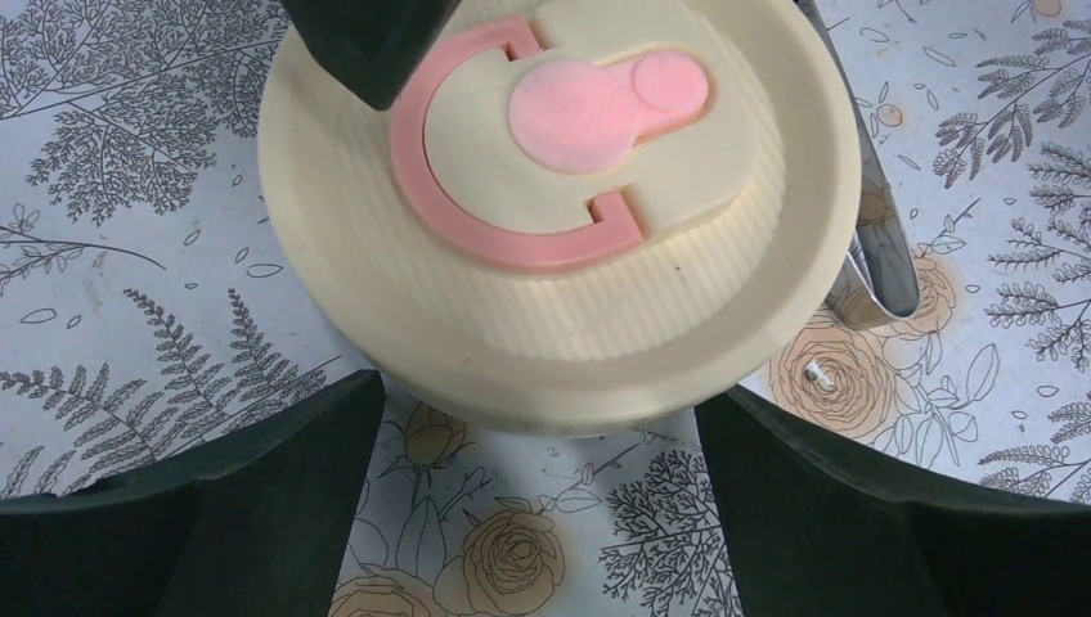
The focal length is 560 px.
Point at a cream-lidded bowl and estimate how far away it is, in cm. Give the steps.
Position in the image: (566, 279)
Edge pixels: (270, 218), (854, 218)
Size in pixels = 854 - 270 = 584 px
Actual size ≈ 10.5 cm
Distance = focal length × actual size / size in pixels = 560 × 10.5 / 584 = 10.1 cm
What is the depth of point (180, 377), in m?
0.15
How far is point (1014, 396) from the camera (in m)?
0.17
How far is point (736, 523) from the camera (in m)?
0.12
